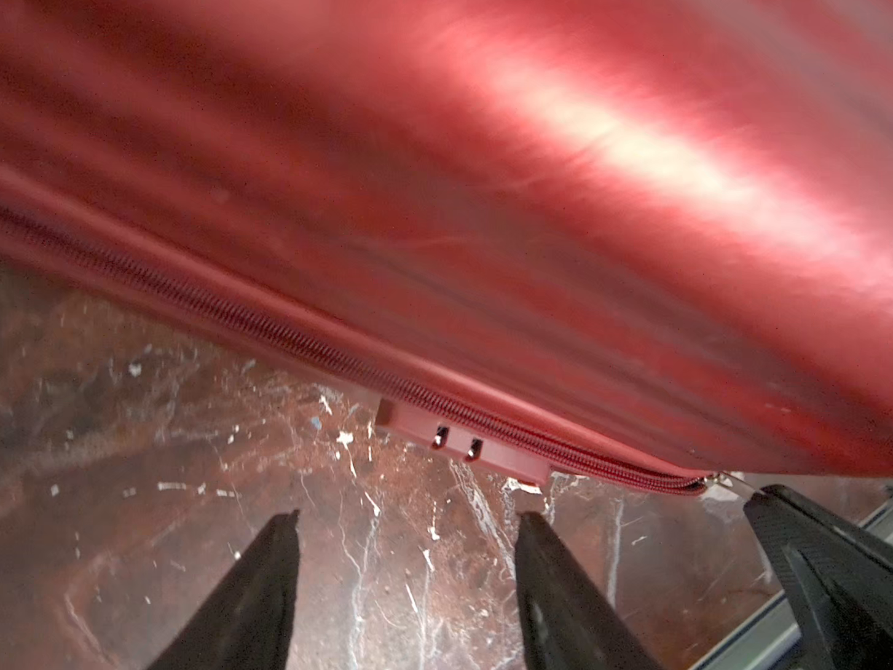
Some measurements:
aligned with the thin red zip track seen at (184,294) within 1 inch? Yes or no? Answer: No.
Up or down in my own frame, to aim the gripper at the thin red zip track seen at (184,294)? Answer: Up.
